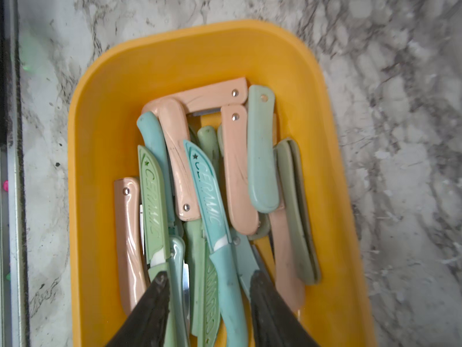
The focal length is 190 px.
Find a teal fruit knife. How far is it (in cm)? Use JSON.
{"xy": [212, 208], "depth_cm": 14.8}
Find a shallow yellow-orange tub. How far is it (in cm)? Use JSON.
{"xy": [154, 66], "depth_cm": 14.6}
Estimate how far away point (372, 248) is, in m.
0.16
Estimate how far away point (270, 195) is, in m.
0.14
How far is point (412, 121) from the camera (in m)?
0.17
